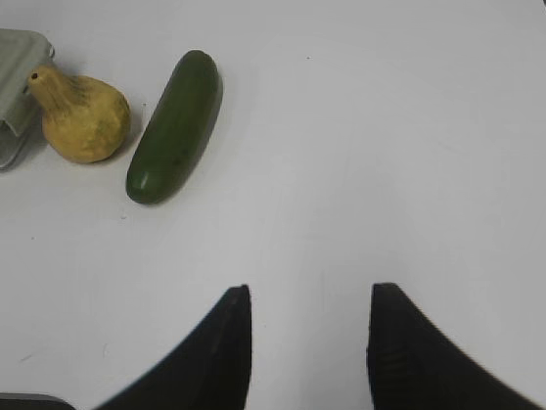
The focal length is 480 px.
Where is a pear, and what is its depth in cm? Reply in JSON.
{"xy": [85, 113], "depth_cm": 39.6}
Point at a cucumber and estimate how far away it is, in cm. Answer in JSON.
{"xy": [175, 124], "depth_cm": 41.7}
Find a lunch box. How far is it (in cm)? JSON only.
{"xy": [15, 68], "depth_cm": 41.6}
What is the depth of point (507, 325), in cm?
35.0
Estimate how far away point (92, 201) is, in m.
0.41
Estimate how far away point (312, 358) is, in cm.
33.6
